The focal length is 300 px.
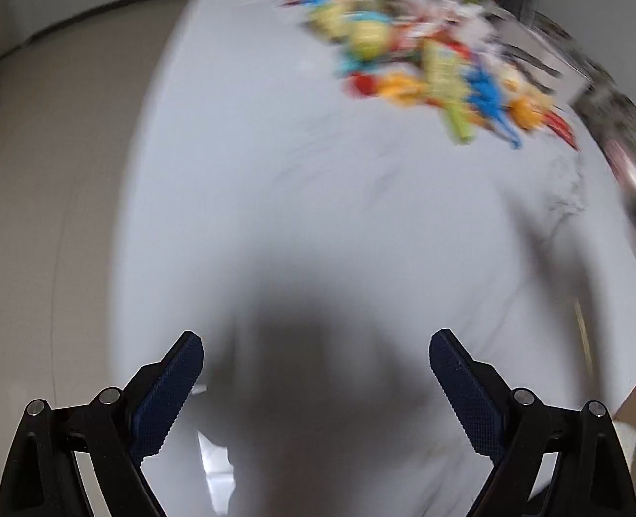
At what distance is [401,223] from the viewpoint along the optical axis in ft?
0.661

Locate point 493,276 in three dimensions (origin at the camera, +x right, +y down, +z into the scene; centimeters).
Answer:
(13.2, 1.4, 19.9)

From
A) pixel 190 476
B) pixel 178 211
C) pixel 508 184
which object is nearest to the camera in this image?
pixel 190 476

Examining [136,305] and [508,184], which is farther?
[508,184]

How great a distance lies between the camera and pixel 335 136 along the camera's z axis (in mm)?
223

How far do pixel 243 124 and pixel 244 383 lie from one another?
0.186m

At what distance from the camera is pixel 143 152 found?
0.190m

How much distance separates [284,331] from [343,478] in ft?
0.302

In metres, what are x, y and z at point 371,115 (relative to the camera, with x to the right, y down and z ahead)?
(0.048, -0.127, 0.243)

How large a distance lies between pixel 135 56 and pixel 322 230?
1.936m

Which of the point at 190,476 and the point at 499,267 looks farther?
the point at 499,267

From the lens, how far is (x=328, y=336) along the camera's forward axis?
0.164 m

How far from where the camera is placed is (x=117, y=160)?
941 millimetres

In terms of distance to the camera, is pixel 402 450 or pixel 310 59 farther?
pixel 310 59

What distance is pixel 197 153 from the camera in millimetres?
197

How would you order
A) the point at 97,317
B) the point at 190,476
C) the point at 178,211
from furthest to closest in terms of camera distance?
1. the point at 97,317
2. the point at 178,211
3. the point at 190,476

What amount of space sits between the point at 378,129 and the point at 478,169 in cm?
10.0

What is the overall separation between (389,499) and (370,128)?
10.71 inches

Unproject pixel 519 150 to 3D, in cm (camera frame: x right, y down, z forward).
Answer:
(23.3, -12.5, 27.4)

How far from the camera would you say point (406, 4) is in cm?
26.1

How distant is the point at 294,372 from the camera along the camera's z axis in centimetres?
15.3

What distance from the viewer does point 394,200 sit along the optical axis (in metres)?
0.208

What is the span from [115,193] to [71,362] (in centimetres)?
60.4
